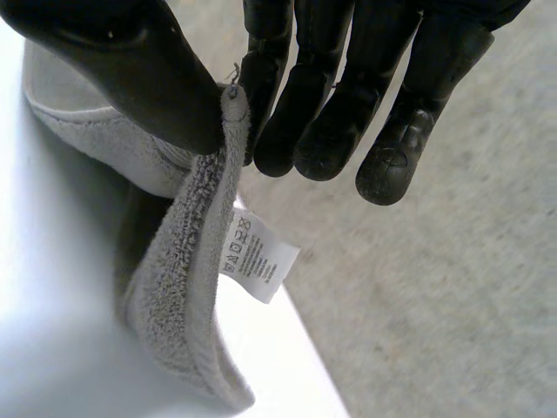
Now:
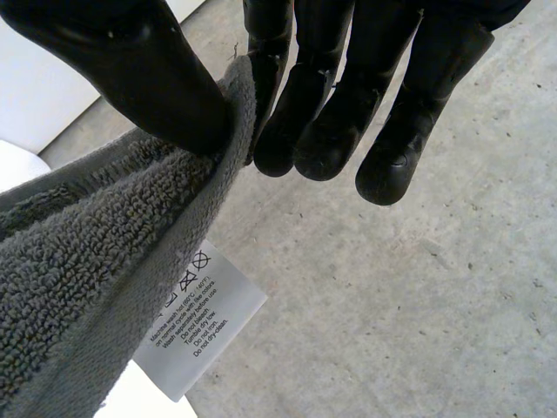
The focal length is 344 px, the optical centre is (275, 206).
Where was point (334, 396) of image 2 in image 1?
[442, 297]
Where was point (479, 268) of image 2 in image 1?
out of view
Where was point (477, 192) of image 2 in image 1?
out of view
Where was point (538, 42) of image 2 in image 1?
out of view
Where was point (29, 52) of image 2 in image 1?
out of view
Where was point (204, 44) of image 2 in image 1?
out of view
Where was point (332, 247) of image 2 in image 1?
[471, 131]
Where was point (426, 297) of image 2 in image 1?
out of view
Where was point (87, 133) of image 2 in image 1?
out of view
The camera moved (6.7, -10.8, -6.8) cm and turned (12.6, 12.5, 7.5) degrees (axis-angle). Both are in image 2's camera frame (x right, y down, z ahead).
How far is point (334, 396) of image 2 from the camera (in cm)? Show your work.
Same point in image 1: (442, 297)
Lens distortion: small
Corrected for the turn = (442, 297) rotated by (-12.6, -12.5, -7.5) degrees = (381, 354)
Shift in x = 381 - 334 = 47 px
Pixels from centre = 381 - 275 = 106 px
Depth = (focal length · move right - pixels from centre · move ahead) / shift = (344 · 6.7 - 106 · (-6.8)) / 47 = (2304.8 - (-720.8)) / 47 = 3025.6 / 47 = 64.4 cm
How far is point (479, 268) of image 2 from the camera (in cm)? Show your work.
Same point in image 1: out of view, so can't triangulate
Depth by eye ≈ 62.9 cm
